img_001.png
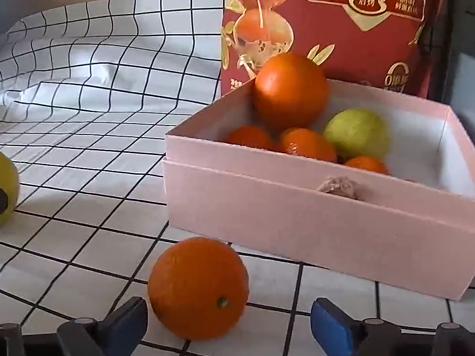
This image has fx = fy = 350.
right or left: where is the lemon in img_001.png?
Right.
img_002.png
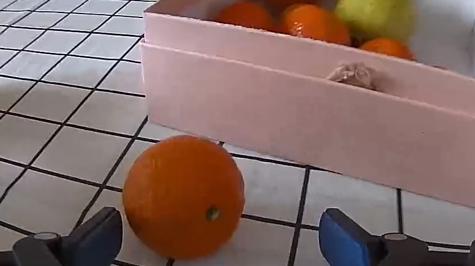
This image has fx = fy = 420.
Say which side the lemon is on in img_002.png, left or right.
Right.
